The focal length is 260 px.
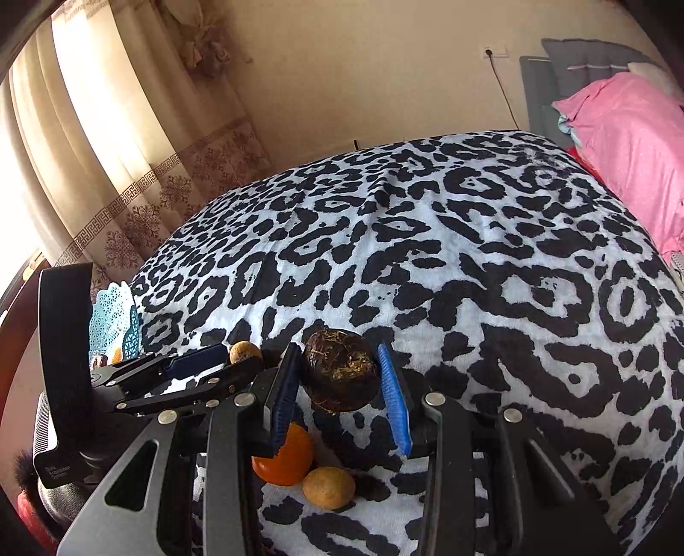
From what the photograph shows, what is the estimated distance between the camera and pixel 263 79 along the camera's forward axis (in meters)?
1.153

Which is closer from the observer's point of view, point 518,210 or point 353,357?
point 353,357

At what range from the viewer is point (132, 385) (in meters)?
0.131

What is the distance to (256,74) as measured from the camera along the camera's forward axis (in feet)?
3.696

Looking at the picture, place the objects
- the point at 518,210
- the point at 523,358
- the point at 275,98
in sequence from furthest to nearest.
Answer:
the point at 275,98, the point at 518,210, the point at 523,358

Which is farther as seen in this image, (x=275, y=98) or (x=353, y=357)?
(x=275, y=98)

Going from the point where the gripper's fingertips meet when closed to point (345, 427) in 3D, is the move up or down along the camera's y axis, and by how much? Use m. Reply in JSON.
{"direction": "down", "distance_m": 0.050}

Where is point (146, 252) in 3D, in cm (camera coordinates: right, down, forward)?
(-63.2, -9.8, 68.8)

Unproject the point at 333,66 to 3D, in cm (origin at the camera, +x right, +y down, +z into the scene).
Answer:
(-3.3, -118.1, 108.8)

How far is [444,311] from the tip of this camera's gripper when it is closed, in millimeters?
82

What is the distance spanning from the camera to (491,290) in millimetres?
164

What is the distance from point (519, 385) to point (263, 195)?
43.7cm

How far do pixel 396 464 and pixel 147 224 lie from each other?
96.7 cm

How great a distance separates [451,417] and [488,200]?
0.229m

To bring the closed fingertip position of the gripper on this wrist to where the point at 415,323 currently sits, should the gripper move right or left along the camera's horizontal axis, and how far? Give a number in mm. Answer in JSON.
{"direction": "right", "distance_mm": 50}

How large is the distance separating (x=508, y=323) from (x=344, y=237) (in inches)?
6.67

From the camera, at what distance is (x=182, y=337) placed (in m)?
0.249

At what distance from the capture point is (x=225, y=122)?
1187 millimetres

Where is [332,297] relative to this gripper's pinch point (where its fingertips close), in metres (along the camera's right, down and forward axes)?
(-0.007, -0.024, 0.085)

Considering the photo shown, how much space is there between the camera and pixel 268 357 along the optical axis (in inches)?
7.73

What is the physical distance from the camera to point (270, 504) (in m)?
0.116

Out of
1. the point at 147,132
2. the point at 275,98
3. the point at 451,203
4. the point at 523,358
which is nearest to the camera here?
the point at 523,358

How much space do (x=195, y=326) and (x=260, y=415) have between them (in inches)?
8.78

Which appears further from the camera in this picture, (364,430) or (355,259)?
(355,259)

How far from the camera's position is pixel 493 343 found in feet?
0.461

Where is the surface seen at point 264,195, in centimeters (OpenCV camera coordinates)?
(-12.6, -14.5, 41.3)

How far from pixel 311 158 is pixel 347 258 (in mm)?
1516
